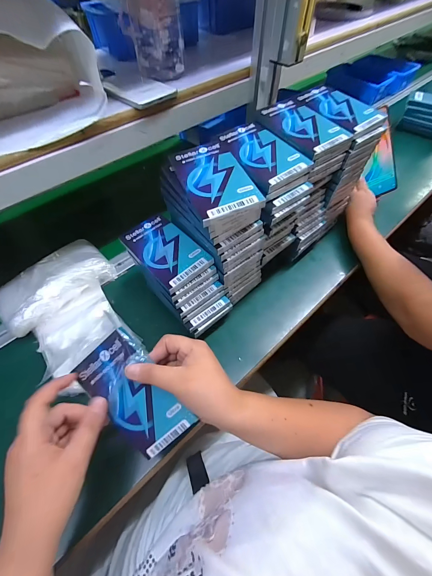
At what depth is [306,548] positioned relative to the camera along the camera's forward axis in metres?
0.169

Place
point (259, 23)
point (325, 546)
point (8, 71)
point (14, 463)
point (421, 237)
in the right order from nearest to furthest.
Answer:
point (325, 546), point (14, 463), point (8, 71), point (259, 23), point (421, 237)

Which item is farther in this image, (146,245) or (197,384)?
(146,245)

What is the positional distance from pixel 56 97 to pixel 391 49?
1694 mm

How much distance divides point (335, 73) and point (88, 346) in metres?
1.259

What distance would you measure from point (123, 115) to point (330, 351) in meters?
0.681

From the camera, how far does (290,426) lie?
28.1cm

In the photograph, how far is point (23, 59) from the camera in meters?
0.334

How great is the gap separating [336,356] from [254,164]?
545 mm

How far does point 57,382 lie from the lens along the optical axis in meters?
0.272

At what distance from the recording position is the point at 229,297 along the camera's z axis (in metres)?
0.423

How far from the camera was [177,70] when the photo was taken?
423 mm

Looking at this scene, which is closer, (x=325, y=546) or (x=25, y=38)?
(x=325, y=546)

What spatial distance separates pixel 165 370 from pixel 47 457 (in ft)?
0.403

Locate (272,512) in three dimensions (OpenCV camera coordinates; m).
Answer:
(0.045, 0.178, 0.206)

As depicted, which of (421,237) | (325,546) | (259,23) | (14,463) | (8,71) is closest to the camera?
(325,546)

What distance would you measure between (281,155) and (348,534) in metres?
0.389

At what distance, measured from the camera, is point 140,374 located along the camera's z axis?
26.9 centimetres

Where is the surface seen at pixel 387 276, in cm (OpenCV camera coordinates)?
(27.9, -1.8, 42.4)

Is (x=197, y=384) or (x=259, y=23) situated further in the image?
(x=259, y=23)

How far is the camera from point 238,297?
1.461ft

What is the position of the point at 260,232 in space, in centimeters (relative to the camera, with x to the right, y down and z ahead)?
(6.3, -7.7, 36.2)

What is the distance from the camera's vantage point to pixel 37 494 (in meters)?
0.213
